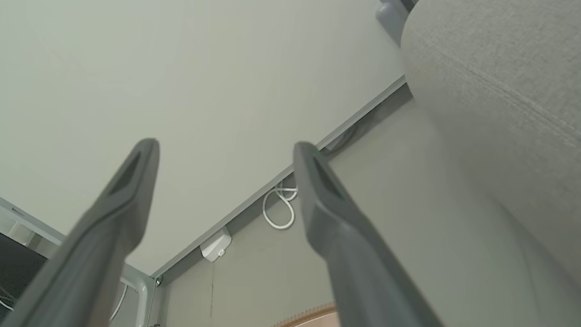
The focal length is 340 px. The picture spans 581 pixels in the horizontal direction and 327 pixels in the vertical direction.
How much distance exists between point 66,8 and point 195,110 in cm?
32.7

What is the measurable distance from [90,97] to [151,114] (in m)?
0.137

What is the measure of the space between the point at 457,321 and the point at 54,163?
0.849 metres

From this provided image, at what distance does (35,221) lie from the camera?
817 millimetres

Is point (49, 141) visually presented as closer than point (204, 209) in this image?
Yes

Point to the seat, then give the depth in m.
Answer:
(552, 59), 0.250 m

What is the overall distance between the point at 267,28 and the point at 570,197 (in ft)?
1.850

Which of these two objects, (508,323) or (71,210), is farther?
(71,210)

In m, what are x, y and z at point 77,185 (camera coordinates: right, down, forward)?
(-0.531, 0.059, 0.786)

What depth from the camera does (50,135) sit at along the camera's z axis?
0.700 meters

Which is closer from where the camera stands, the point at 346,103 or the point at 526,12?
the point at 526,12

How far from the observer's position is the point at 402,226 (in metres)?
0.676

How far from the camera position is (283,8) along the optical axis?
0.655 metres

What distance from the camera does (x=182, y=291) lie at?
3.294ft

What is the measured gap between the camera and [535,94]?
10.06 inches

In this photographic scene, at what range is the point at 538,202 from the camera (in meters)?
0.284

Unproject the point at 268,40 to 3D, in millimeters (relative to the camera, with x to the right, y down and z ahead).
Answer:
(-44, -252, 684)

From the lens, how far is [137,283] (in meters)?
0.980
